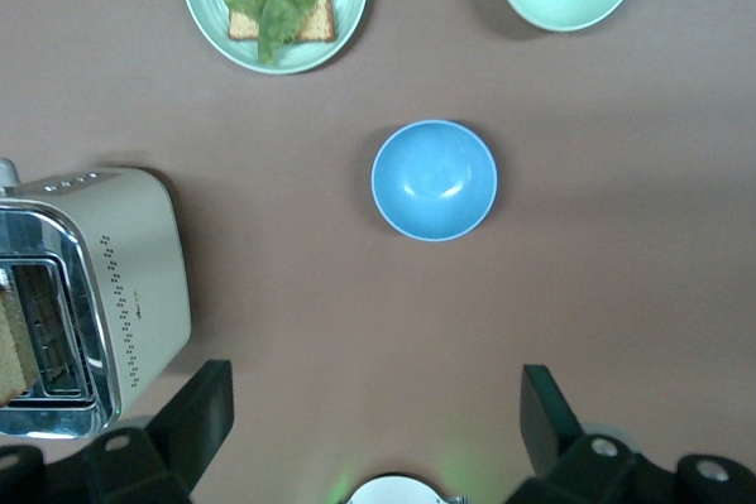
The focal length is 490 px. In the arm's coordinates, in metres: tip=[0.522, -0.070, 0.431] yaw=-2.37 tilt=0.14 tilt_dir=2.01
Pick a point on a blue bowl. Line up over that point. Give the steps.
Blue bowl: at (434, 174)
Where the gripper would land: (416, 180)
Gap right in the image ≈ 0.021 m
Gap up in the image ≈ 0.006 m
Image right, in the arm's axes = (cos(yaw), sin(yaw)) = (cos(-2.37), sin(-2.37)) = (-0.717, -0.697)
Image up, in the arm's axes = (-sin(yaw), cos(yaw)) = (0.697, -0.717)
Move = gap right * image right + gap up * image up = 0.021 * (-0.717, -0.697) + 0.006 * (0.697, -0.717) = (-0.011, -0.019) m
Target = tip + move = (0.522, -0.070) + (-0.011, -0.019) = (0.511, -0.089) m
Distance to move = sqrt((-0.011)^2 + (-0.019)^2) = 0.022 m
Lined up before moving (within 0.02 m)? 0.022 >= 0.02, so no
